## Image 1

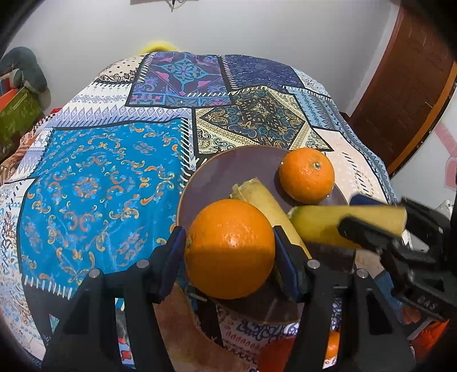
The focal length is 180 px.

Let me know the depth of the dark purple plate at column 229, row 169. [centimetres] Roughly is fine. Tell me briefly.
19cm or so.
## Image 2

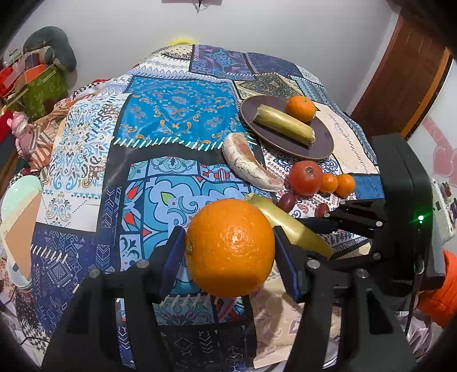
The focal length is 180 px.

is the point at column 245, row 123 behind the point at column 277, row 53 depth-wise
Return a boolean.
false
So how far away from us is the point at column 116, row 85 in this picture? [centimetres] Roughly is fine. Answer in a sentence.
It's 29cm away.
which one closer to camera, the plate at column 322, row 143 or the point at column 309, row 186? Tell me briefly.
the point at column 309, row 186
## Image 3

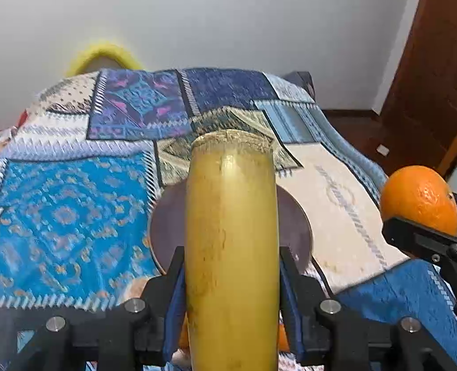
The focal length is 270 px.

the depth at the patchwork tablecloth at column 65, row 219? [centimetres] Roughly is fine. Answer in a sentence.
The depth is 30cm.
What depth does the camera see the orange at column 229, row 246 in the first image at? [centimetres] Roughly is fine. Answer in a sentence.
The camera is 9cm from the orange at column 229, row 246 in the first image.
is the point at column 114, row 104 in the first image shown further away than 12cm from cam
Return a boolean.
true
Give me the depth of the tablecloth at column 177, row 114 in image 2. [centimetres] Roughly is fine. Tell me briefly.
Roughly 27cm.
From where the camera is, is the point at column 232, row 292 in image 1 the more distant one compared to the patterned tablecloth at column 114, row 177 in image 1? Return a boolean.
false
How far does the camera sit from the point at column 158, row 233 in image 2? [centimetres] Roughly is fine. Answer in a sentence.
That's 17cm.
